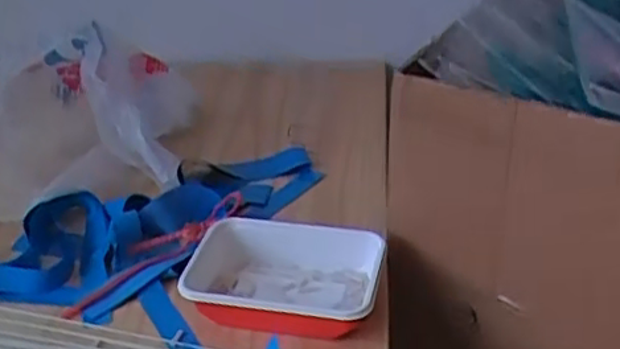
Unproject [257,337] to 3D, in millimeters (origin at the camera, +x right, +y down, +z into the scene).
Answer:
(-46, 143, 662)

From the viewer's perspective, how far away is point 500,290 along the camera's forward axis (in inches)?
26.00

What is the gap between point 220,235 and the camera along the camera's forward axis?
0.727m

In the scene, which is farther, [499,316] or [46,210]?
[46,210]

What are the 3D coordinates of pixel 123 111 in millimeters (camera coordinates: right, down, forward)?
(-193, -65, 792)

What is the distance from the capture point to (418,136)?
0.654 m

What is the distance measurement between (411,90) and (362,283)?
7.31 inches

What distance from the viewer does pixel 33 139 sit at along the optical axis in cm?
83.7

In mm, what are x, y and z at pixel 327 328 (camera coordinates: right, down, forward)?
(14, 129, 629)

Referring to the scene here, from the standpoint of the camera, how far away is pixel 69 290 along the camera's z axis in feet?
2.331

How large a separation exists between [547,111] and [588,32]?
92 millimetres

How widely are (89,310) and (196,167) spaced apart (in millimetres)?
246

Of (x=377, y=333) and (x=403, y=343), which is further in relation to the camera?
(x=403, y=343)

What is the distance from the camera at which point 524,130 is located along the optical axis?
60.5 centimetres

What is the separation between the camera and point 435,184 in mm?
681

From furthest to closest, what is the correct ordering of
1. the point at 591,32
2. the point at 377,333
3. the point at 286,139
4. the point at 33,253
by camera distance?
the point at 286,139 > the point at 33,253 > the point at 377,333 > the point at 591,32

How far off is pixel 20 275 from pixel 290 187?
0.322 m

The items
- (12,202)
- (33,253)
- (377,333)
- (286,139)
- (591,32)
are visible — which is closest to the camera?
(591,32)

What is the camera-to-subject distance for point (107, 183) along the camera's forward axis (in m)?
0.841

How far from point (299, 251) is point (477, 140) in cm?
20.4

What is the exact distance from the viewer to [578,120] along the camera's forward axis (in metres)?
0.574

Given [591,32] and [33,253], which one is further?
[33,253]

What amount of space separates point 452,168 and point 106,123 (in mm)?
367
